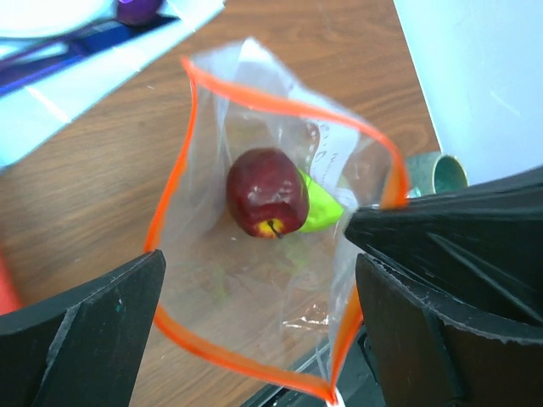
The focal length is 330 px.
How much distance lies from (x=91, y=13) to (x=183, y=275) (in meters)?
0.252

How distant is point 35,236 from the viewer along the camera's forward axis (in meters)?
0.263

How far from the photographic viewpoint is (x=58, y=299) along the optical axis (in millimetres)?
90

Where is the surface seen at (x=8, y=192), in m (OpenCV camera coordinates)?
(-0.211, -0.010, 0.257)

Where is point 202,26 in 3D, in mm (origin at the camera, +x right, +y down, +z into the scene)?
(-83, -199, 363)

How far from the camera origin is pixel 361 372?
0.424 m

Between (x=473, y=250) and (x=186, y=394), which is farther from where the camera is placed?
(x=186, y=394)

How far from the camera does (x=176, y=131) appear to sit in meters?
0.335

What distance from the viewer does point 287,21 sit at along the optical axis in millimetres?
430

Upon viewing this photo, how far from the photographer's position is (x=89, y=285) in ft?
0.335

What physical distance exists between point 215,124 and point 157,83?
7.0 cm

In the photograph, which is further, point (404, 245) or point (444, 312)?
point (404, 245)

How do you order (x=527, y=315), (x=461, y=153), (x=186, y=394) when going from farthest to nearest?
1. (x=461, y=153)
2. (x=186, y=394)
3. (x=527, y=315)

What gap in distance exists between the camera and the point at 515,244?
0.118m

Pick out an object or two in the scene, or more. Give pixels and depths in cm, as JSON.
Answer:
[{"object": "grey-green cup", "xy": [445, 174], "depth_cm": 48.1}, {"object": "green apple", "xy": [321, 212], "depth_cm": 36.9}, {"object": "dark red apple", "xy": [265, 192], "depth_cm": 30.2}]

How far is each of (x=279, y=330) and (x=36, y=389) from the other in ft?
1.068

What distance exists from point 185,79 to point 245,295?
0.238 m

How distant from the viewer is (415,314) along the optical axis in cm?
8.7
